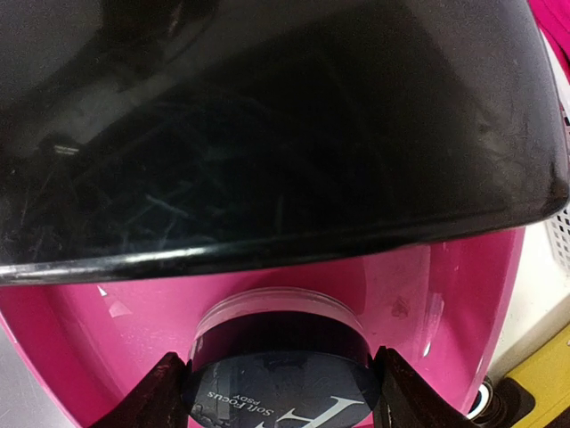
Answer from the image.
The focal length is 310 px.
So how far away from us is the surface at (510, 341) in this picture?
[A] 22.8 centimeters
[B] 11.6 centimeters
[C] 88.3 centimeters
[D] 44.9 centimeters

[A] 22.8 centimeters

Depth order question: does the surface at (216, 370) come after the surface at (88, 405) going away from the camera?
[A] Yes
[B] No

[B] No

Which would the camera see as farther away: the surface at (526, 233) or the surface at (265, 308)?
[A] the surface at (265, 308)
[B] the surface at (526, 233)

[B] the surface at (526, 233)

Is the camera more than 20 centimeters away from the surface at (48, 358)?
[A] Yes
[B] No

[B] No

